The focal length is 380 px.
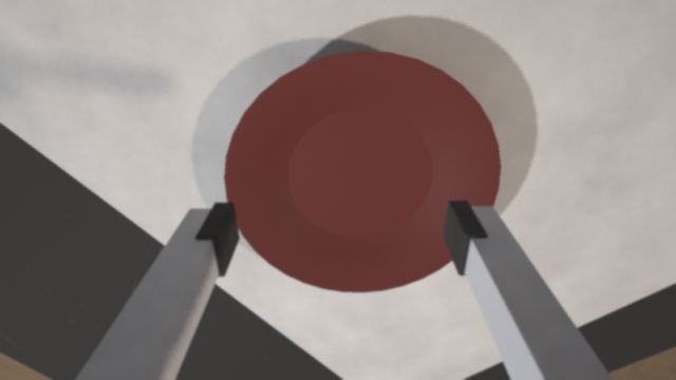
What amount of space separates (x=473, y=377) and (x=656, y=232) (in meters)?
0.209

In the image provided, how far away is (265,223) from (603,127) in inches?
9.10

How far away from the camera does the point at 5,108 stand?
9.29 inches

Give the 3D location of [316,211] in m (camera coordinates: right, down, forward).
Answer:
(-0.015, 0.015, 0.271)

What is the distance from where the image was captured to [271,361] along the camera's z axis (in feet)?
1.198

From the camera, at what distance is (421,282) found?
311 mm

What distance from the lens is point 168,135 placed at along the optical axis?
0.807 feet

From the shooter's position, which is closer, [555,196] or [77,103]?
[77,103]

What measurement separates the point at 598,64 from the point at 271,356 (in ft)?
1.137

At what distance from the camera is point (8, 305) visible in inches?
12.81

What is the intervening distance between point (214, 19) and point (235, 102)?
0.157 ft

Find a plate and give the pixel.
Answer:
(359,169)

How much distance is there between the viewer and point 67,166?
0.841 feet

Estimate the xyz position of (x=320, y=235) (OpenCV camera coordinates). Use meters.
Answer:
(-0.013, 0.034, 0.279)

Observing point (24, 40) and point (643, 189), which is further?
point (643, 189)

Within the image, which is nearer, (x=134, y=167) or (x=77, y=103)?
(x=77, y=103)

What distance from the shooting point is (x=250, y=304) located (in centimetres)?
32.3

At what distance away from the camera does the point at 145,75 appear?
227 mm
